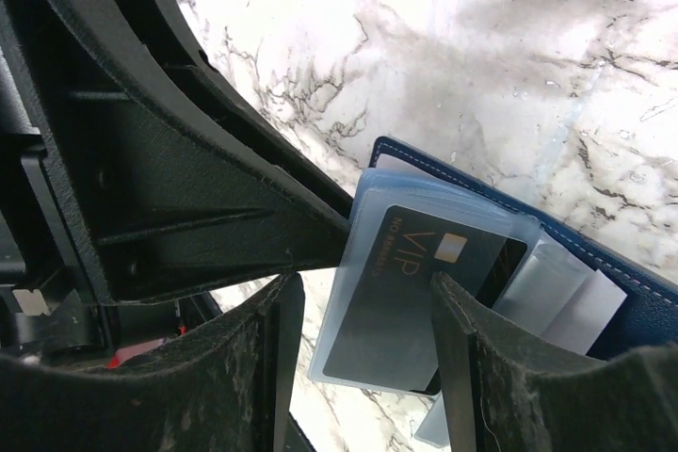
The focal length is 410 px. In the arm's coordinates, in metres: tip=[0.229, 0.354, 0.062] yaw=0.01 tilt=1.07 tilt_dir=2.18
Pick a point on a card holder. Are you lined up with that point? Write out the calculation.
Card holder: pixel (664, 315)
Spot straight below the gripper: (365, 280)
Error right in the picture: about 0.084 m
Error up in the picture: about -0.005 m
Picture right, in the arm's axes = (cos(yaw), sin(yaw)) = (cos(0.01), sin(0.01)) = (1.000, 0.010)
Picture up, in the arm's axes = (-sin(yaw), cos(yaw)) = (-0.010, 1.000)
Move = error right * picture right + error up * picture up = 0.084 * (1.000, 0.010) + (-0.005) * (-0.010, 1.000) = (0.084, -0.004) m
Goal = tip + move = (0.229, 0.354) + (0.084, -0.004) = (0.313, 0.350) m
Distance to move = sqrt(0.084^2 + (-0.004)^2) = 0.084 m
Lined up (within 0.02 m)? 0.084 >= 0.02, so no
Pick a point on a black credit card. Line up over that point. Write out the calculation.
Black credit card: pixel (381, 355)
Spot straight below the gripper: (365, 280)
Error right in the picture: about -0.001 m
Error up in the picture: about -0.031 m
Picture right, in the arm's axes = (cos(yaw), sin(yaw)) = (cos(0.01), sin(0.01)) = (1.000, 0.010)
Picture up, in the arm's axes = (-sin(yaw), cos(yaw)) = (-0.010, 1.000)
Move = error right * picture right + error up * picture up = -0.001 * (1.000, 0.010) + (-0.031) * (-0.010, 1.000) = (-0.001, -0.031) m
Goal = tip + move = (0.229, 0.354) + (-0.001, -0.031) = (0.228, 0.323) m
Distance to move = sqrt((-0.001)^2 + (-0.031)^2) = 0.031 m
Lined up before the move (within 0.02 m)? 0.031 >= 0.02, so no
